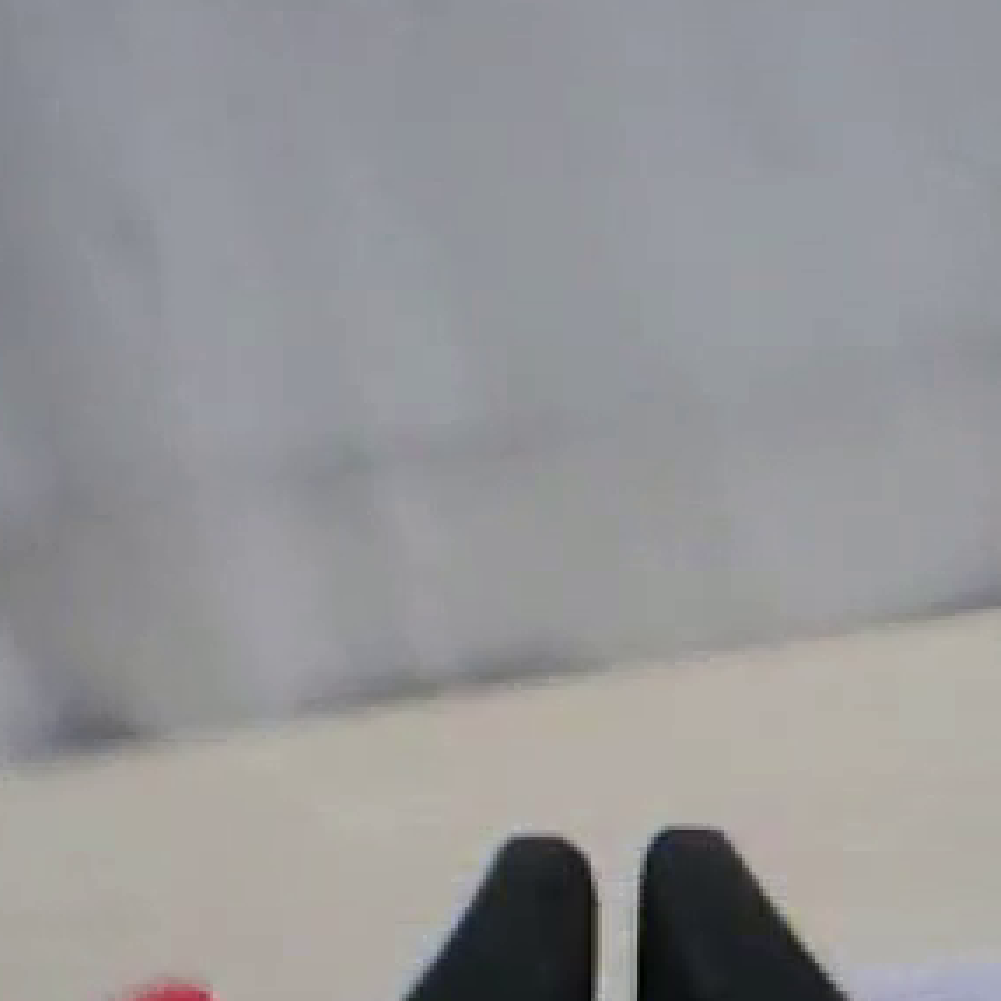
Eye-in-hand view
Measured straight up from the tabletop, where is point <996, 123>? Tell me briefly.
It's 199 mm up.
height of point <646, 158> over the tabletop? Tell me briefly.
Its height is 213 mm.
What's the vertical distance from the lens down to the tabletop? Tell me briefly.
The camera is at 310 mm.
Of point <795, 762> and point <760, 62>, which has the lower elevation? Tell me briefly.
It's point <795, 762>.
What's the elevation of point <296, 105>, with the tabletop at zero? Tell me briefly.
Its height is 258 mm.
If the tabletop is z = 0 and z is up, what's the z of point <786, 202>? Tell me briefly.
Its height is 185 mm.
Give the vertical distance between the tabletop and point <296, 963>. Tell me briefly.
Its height is 0 mm.
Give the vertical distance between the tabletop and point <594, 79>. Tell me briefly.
It's 245 mm up.
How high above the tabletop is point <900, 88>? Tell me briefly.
Its height is 219 mm.
